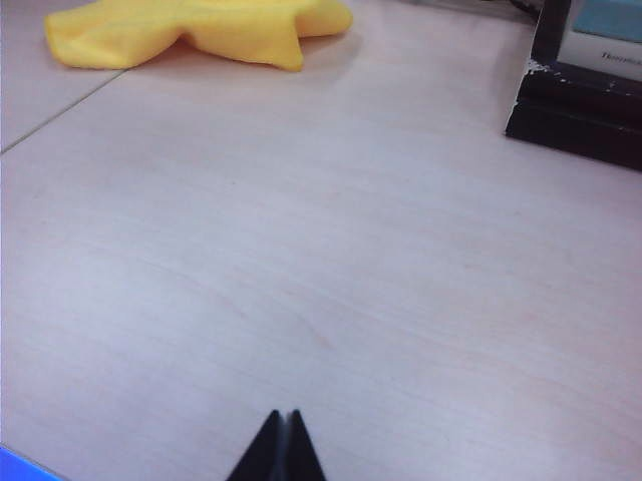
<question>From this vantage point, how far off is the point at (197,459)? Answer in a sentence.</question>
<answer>From the viewpoint of this photo, the point at (197,459) is 19.0 cm away.</answer>
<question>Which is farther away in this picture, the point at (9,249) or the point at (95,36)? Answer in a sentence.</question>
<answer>Ranking the point at (9,249) and the point at (95,36) by depth, the farther comes out as the point at (95,36).</answer>
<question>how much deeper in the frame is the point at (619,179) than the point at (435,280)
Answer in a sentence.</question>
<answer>The front-to-back separation from the point at (435,280) back to the point at (619,179) is 6.6 cm.</answer>
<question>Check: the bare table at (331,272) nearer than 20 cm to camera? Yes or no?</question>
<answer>No</answer>
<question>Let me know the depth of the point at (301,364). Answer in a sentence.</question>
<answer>From where the picture was taken, the point at (301,364) is about 22.0 cm away.</answer>
